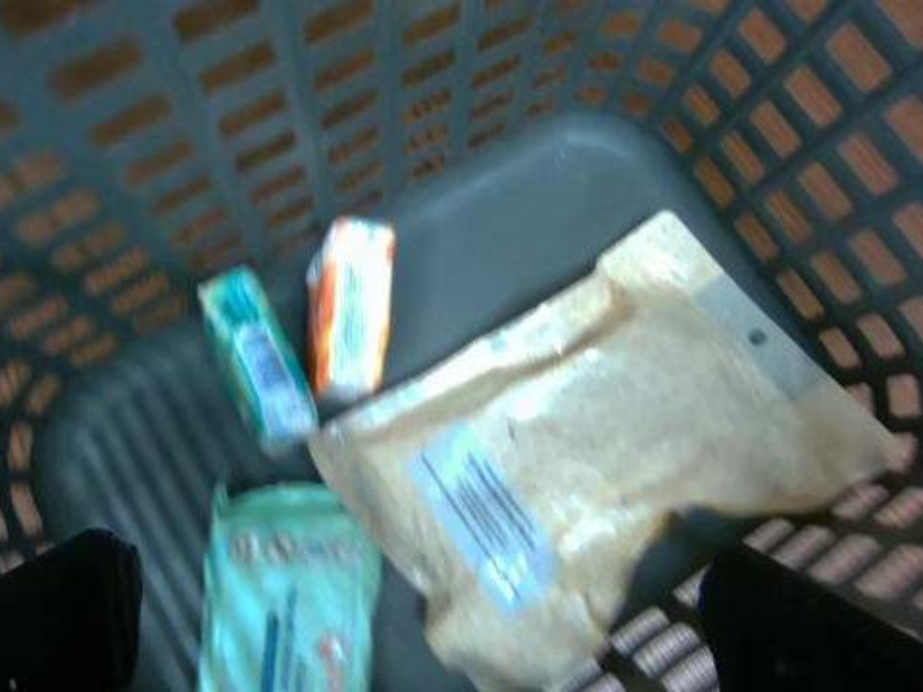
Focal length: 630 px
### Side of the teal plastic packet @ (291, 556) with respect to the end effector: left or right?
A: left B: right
A

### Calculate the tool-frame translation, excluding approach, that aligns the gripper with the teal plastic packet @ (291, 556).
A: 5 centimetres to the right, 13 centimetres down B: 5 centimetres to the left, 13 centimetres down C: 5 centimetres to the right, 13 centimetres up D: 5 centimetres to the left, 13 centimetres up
B

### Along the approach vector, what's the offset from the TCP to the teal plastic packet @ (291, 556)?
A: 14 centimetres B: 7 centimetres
A

